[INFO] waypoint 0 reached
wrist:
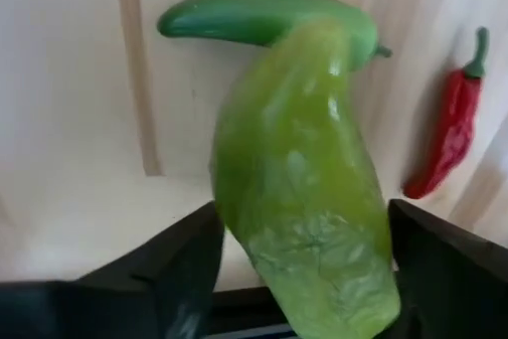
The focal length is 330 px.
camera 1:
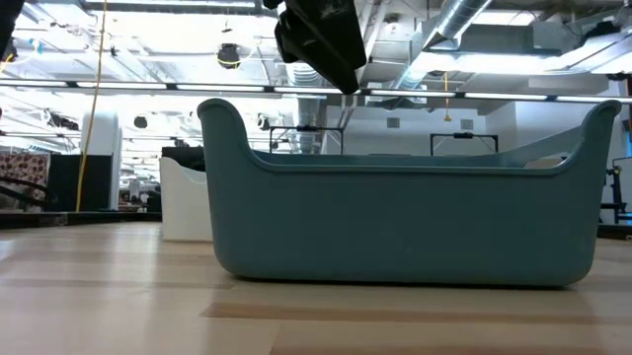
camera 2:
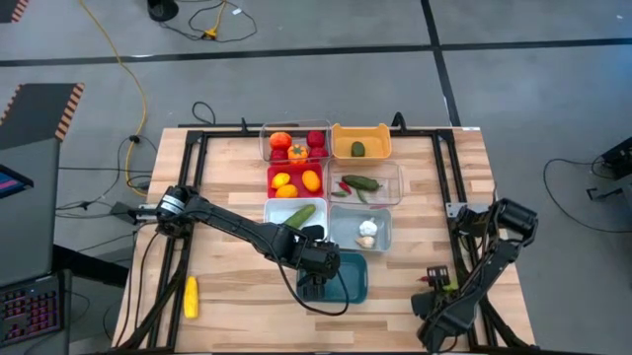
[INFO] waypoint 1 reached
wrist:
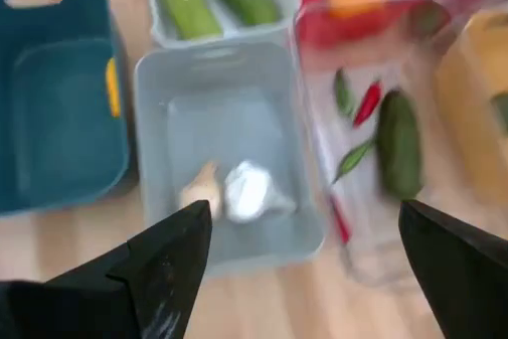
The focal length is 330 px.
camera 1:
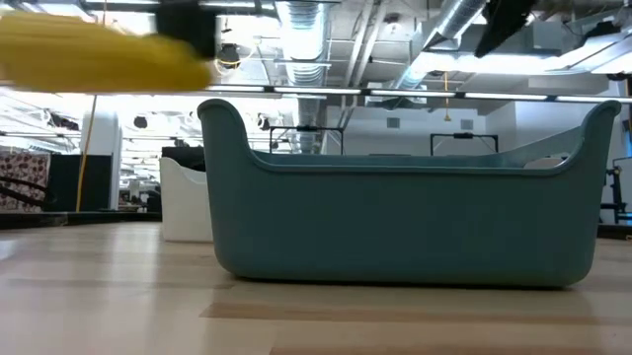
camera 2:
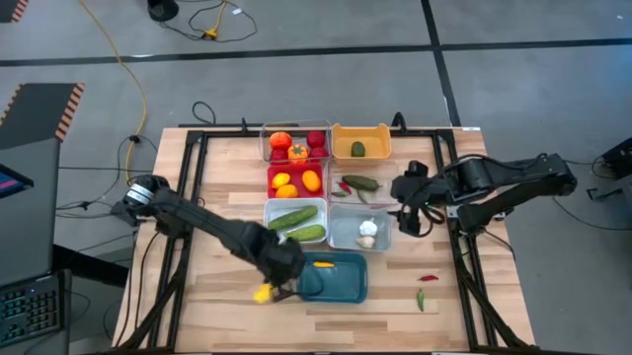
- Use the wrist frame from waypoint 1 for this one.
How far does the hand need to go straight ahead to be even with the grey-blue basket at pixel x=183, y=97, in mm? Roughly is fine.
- Approximately 258 mm.
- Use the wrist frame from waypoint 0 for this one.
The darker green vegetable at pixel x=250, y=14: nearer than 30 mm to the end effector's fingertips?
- No.
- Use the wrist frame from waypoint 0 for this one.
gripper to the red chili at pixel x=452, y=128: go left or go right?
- Pretty sure it's right.
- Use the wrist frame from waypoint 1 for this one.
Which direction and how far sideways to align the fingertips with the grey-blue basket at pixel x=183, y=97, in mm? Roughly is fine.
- Should be 110 mm left.
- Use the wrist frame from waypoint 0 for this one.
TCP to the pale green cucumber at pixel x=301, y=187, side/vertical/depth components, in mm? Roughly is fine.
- Estimate: 5 mm left, 26 mm up and 33 mm back.
